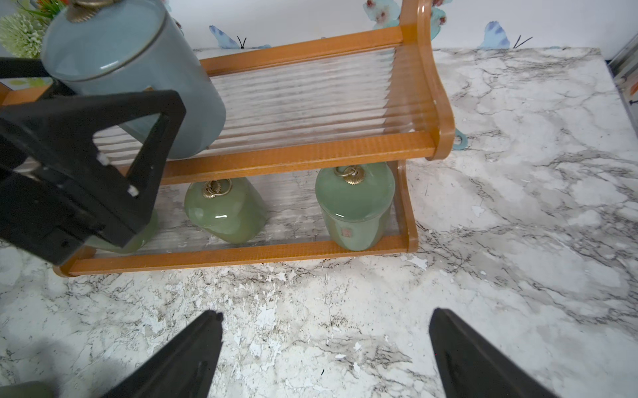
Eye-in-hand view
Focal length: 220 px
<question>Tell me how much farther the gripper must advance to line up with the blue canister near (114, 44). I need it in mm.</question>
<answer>About 83 mm along the axis.</answer>
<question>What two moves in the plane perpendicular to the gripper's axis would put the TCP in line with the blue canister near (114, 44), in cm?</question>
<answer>You'd move 11.7 cm to the left and 10.3 cm up.</answer>
